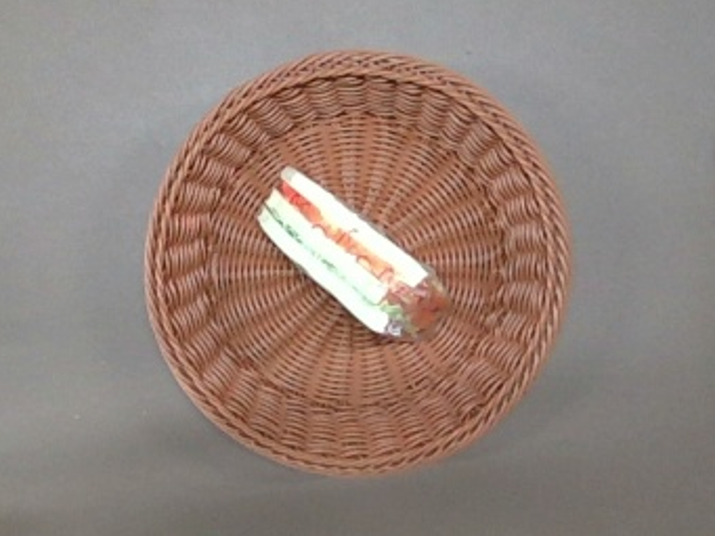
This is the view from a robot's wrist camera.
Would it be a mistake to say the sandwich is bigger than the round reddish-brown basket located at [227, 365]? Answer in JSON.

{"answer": "yes"}

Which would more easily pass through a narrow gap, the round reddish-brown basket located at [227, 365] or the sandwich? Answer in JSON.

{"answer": "the sandwich"}

